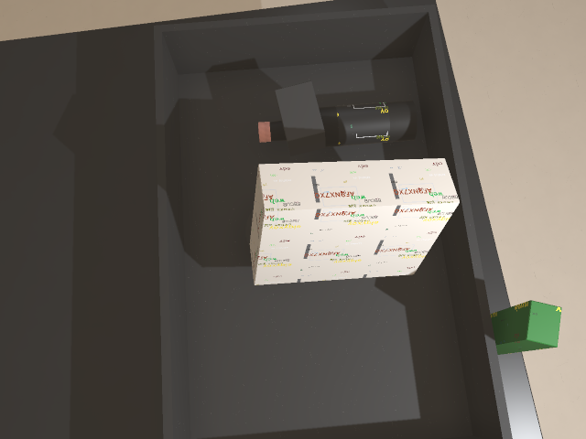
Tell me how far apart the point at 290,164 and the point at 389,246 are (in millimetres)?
167

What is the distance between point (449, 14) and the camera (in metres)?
1.94

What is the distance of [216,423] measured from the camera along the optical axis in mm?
775

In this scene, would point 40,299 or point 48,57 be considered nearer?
point 40,299

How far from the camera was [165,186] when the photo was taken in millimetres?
744

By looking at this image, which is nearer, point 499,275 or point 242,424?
point 242,424

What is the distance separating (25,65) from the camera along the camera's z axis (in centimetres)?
92.7

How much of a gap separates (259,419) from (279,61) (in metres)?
0.54

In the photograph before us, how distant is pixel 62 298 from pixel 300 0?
4.792 feet

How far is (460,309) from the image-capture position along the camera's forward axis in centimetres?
78.2

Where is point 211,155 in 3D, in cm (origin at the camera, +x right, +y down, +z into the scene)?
(-12.6, -9.8, 88.1)

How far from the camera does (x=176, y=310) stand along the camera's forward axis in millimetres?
742

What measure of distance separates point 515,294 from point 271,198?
1284 millimetres

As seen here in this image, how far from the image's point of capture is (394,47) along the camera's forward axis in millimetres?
895

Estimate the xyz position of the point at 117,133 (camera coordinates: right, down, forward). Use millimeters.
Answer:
(-273, -133, 894)

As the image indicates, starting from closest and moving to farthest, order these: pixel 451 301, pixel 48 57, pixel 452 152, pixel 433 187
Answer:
1. pixel 433 187
2. pixel 452 152
3. pixel 451 301
4. pixel 48 57

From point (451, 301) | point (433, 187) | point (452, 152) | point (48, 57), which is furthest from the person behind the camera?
point (48, 57)

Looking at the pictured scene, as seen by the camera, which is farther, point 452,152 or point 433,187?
point 452,152

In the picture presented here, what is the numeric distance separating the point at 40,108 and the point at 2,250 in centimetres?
23.1

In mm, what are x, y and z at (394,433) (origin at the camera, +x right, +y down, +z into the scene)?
(136, 288, 772)

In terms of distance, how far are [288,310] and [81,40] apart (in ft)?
1.82

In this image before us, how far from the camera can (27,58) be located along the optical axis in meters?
0.93

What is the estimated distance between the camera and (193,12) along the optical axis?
193.9cm
